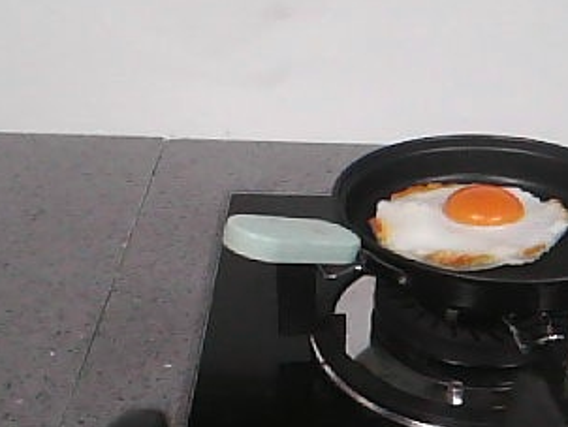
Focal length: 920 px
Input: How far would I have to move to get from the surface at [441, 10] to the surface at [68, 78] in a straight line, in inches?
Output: About 11.3in
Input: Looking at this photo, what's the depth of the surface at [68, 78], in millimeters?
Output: About 726mm
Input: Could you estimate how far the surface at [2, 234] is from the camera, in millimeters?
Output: About 617mm
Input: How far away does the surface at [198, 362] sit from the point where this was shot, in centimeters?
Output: About 49.3cm
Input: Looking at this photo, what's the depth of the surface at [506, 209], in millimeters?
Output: About 475mm
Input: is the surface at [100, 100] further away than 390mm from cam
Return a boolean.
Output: True
